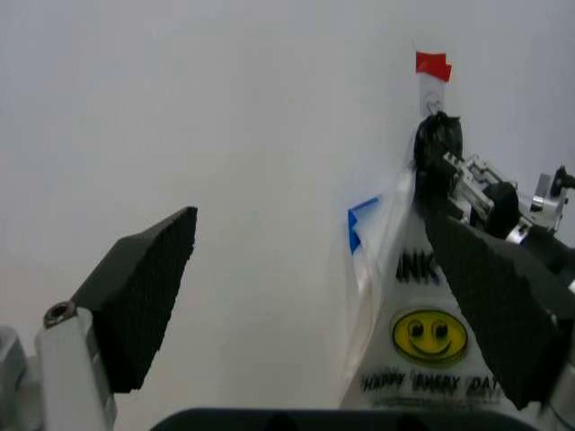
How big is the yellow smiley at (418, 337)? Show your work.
Physical size ~ 11.0 cm
Edge pixels: (393, 337), (466, 337)
Size in the image = 466 - 393 = 73 px
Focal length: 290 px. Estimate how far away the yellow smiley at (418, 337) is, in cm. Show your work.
Depth = focal length * physical size / size in the image = 290 * 11.0 / 73 = 43.7 cm
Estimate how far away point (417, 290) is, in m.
0.466
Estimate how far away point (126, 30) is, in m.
0.424
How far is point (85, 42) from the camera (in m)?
0.420
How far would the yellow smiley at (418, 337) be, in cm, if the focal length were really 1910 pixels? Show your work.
Depth = focal length * physical size / size in the image = 1910 * 11.0 / 73 = 287.8 cm
